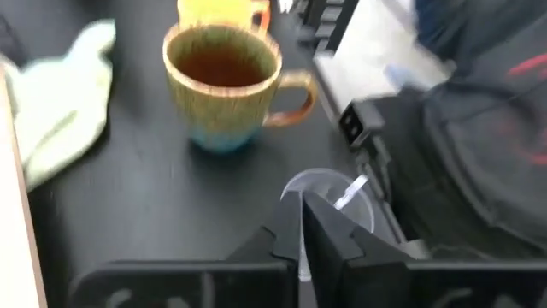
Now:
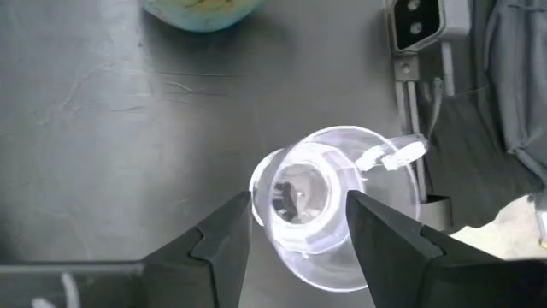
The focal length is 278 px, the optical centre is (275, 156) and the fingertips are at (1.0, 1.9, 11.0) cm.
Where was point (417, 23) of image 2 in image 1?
[354, 128]
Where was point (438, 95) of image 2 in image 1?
[383, 165]
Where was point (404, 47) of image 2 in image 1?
[351, 143]
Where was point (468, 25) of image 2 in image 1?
[381, 122]
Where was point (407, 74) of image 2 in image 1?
[360, 159]
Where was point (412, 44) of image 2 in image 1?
[354, 140]
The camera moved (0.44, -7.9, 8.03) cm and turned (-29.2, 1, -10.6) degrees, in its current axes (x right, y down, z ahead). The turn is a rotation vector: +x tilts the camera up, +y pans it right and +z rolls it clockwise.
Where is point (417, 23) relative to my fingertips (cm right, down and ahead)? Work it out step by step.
Match in image 1: (354, 128)
Lens distortion: small
Corrected for the turn = (354, 128) rotated by (29.2, -1, 10.6) degrees = (383, -17)
Disparity in y = -17 − 23 = -40 px
Pixels from centre = -17 − 156 = -173 px
Depth = (focal length × move down − pixels from centre × move ahead) / disparity = (278 × (-7.9) − (-173) × 8.03) / (-40) = (-2196.2 − (-1389.19)) / (-40) = -807.01 / (-40) = 20.2 cm
Right of the camera ≈ 10.4 cm
Down from the camera ≈ -9.8 cm
Offset = (right, down, depth) − fingertips = (10.4, -9.8, 20.2) − (1.0, 1.9, 11.0) = (9.4, -11.7, 9.2) cm
Would closing now pinch that exact spot? no
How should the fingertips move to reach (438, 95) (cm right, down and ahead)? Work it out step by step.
Match in image 1: (383, 165)
Lens distortion: small
Corrected for the turn = (383, 165) rotated by (29.2, -1, 10.6) degrees = (398, 37)
Disparity in y = 37 − 95 = -58 px
Pixels from centre = 37 − 156 = -119 px
Depth = (focal length × move down − pixels from centre × move ahead) / disparity = (278 × (-7.9) − (-119) × 8.03) / (-58) = (-2196.2 − (-955.57)) / (-58) = -1240.63 / (-58) = 21.4 cm
Right of the camera ≈ 12.7 cm
Down from the camera ≈ -4.8 cm
Offset = (right, down, depth) − fingertips = (12.7, -4.8, 21.4) − (1.0, 1.9, 11.0) = (11.7, -6.7, 10.4) cm
Would closing now pinch that exact spot? no
